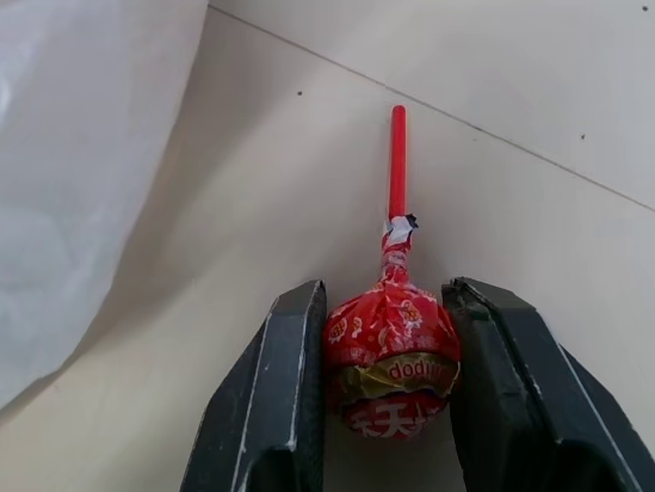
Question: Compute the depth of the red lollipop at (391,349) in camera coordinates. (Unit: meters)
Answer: It's 0.076 metres away.

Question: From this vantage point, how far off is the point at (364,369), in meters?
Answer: Its depth is about 0.077 metres.

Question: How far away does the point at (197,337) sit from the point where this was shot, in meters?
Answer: Roughly 0.098 metres from the viewpoint.

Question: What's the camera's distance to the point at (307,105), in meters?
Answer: It's 0.122 metres away.

